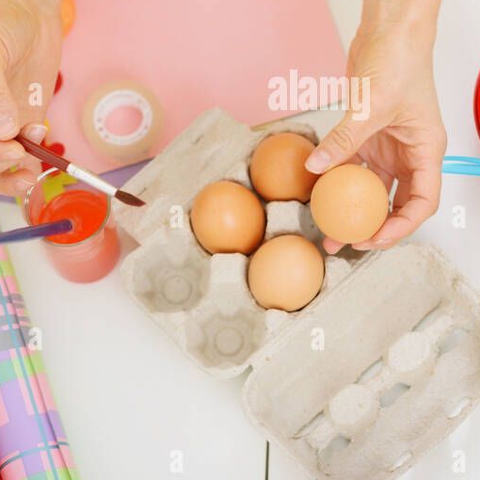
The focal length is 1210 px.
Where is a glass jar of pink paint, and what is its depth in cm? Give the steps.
Location: (85, 231)
Endpoints: (41, 173), (104, 276)
Span in the image = √((104 − 41)² + (276 − 173)²) = 121 px
True span ≈ 7.0 cm
Depth = focal length × true span / span in the image = 1210 × 7.0 / 121 = 70.0 cm
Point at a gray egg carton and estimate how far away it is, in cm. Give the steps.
Location: (328, 348)
Endpoints: (126, 186), (456, 425)
Span in the image = √((456 − 126)² + (425 − 186)²) = 407 px
True span ≈ 23.1 cm
Depth = focal length × true span / span in the image = 1210 × 23.1 / 407 = 68.7 cm
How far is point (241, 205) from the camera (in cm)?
68.4
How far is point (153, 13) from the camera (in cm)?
78.8
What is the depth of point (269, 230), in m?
0.69
